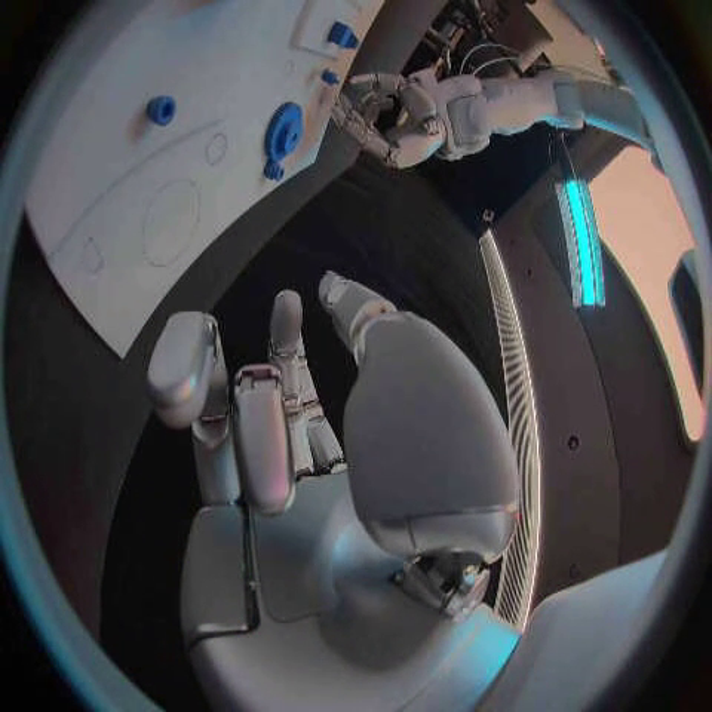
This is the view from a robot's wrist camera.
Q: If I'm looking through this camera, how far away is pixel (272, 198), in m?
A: 0.269 m
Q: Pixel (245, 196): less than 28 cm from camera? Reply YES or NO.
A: YES
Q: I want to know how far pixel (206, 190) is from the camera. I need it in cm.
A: 12.7 cm
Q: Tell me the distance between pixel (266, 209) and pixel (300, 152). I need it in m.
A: 0.092 m
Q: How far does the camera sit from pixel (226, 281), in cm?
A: 26.6 cm
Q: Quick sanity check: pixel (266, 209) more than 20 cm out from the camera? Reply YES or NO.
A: YES
